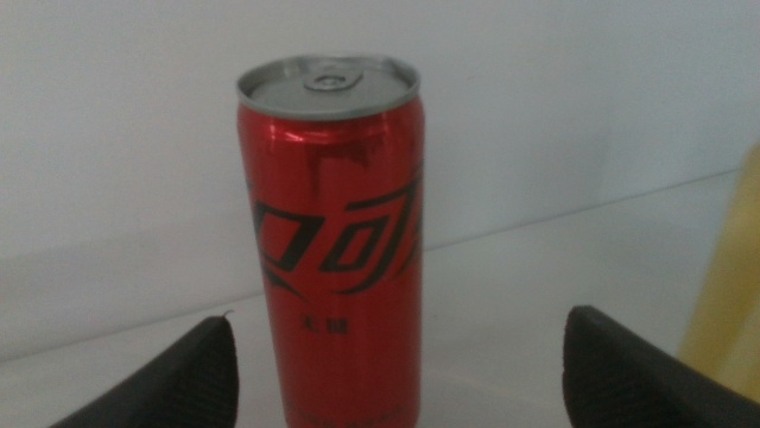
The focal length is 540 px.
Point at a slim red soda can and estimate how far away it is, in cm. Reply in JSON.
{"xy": [330, 118], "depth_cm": 13.6}
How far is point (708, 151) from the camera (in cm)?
42.1
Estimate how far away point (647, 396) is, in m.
0.09
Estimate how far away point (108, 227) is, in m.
0.26
